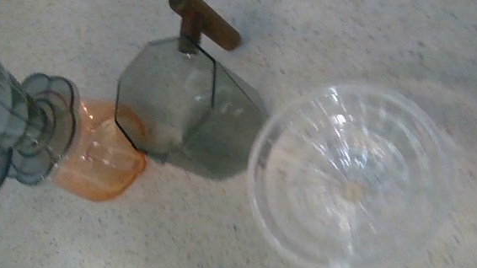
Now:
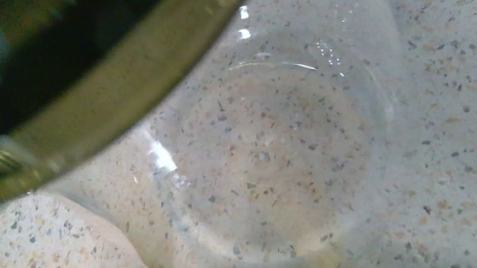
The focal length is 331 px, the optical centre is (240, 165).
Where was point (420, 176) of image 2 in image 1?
out of view
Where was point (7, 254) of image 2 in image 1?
out of view
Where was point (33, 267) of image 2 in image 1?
out of view
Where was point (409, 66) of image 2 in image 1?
out of view
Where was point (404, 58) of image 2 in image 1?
out of view
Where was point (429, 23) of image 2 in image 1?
out of view
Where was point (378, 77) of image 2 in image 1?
out of view
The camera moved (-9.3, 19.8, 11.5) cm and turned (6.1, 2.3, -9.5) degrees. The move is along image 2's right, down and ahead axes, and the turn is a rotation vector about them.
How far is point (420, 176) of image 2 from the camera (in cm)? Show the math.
Same point in image 1: out of view, so can't triangulate
Depth ≈ 11.7 cm
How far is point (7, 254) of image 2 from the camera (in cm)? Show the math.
Same point in image 1: out of view, so can't triangulate
Depth ≈ 16.4 cm
